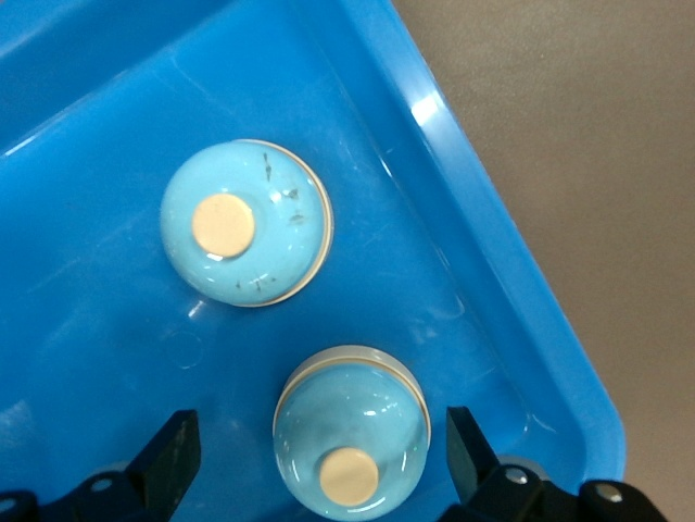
### Compared with the jaws, is the light-blue bell on the left or the right? Use a full sentence.
The light-blue bell lies to the gripper's right.

